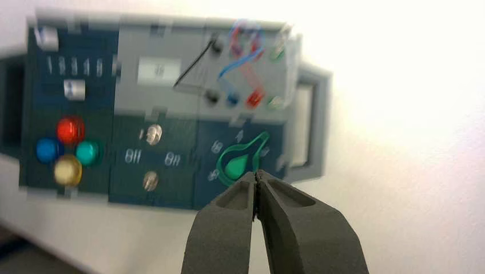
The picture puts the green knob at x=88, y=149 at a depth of 0.28 m.
